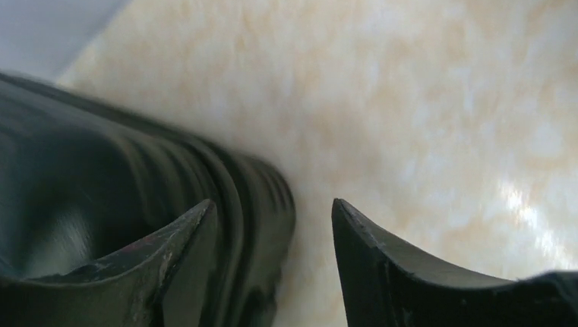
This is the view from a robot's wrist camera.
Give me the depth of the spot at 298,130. around 32 centimeters
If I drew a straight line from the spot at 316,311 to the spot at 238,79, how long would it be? around 24 centimeters
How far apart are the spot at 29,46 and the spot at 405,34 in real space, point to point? around 48 centimeters
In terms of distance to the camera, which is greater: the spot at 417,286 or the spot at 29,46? the spot at 29,46
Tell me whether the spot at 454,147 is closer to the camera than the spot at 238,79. yes
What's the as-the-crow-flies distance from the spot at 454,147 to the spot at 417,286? around 23 centimeters
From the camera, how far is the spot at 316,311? around 29 centimeters
